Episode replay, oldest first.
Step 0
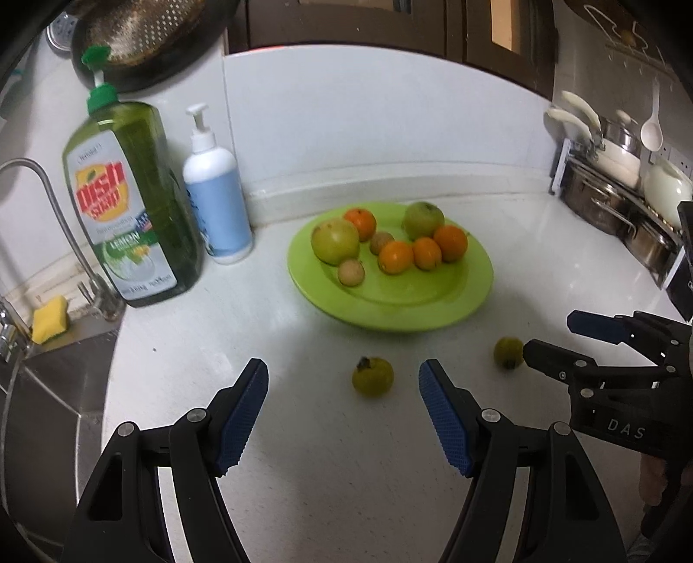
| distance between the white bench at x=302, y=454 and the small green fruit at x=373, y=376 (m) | 0.071 |
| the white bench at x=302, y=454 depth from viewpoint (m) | 0.151 |
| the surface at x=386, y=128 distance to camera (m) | 0.331 |
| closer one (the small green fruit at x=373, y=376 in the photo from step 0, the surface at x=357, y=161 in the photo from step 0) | small green fruit at x=373, y=376 in the photo from step 0 |
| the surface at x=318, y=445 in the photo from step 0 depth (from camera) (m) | 0.155 |
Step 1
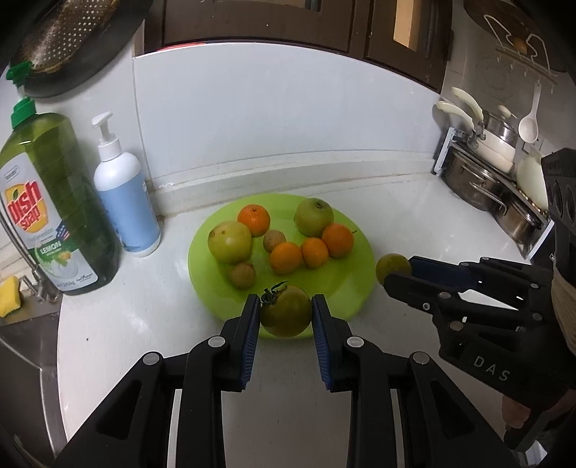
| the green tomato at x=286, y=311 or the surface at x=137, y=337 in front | green tomato at x=286, y=311 |
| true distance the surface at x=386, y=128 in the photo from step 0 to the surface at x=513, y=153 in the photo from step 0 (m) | 0.315 |
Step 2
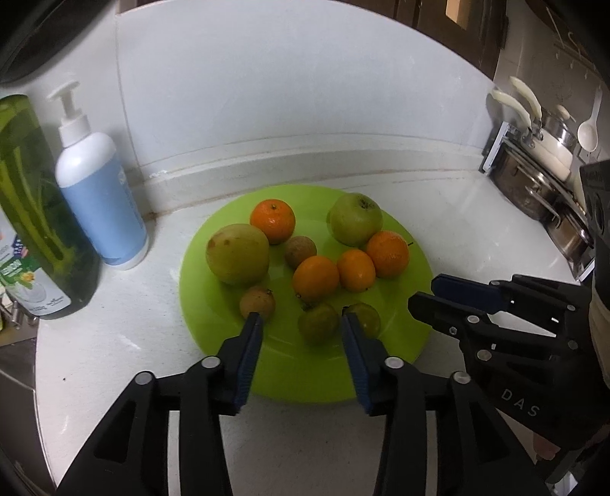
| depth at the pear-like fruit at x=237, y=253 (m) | 0.156 |
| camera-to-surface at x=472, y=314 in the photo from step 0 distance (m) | 0.234 |
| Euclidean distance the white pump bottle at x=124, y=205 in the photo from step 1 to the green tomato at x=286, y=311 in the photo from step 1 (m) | 0.209 |
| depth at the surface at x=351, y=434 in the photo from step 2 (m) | 0.124 |
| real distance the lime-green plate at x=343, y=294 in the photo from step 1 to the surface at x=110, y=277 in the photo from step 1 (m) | 0.285 |
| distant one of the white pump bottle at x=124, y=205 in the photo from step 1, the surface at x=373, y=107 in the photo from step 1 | surface at x=373, y=107 in the photo from step 1 |
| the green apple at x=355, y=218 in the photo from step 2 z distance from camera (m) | 0.196 |
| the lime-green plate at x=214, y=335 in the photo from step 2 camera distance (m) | 0.146 |
